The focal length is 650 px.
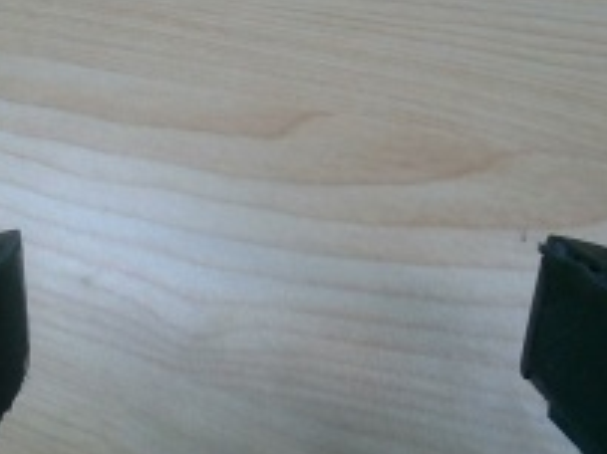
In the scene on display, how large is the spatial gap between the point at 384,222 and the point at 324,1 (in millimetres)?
87

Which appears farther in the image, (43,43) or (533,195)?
(43,43)

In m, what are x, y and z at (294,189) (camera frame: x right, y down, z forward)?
(-0.003, -0.010, 0.175)

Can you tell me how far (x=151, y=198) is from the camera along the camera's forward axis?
174 mm

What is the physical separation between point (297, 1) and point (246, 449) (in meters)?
0.145

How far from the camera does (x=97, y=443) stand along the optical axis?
138 millimetres

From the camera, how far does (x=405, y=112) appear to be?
7.47 inches

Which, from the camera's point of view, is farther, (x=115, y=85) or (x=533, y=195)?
(x=115, y=85)

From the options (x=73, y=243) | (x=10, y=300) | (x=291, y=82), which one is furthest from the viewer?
(x=291, y=82)

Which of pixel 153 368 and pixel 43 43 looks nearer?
pixel 153 368

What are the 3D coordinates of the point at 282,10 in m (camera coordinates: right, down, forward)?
(-0.008, -0.071, 0.214)

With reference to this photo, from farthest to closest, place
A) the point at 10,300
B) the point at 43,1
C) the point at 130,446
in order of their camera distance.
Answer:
the point at 43,1 → the point at 130,446 → the point at 10,300

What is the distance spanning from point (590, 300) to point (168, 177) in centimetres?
11.8

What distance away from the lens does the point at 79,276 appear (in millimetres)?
161

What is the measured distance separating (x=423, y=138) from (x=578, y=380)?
10.4 cm

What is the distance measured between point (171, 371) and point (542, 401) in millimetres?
81

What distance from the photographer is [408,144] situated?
0.602 ft

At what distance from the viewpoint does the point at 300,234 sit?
0.550 ft

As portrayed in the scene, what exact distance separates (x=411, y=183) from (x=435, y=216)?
0.012 meters

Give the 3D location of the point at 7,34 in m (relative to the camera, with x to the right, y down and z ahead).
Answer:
(-0.101, -0.066, 0.212)

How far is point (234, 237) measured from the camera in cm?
16.7

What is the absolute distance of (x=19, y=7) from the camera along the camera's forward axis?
0.220m

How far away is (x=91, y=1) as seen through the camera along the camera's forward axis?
0.721ft
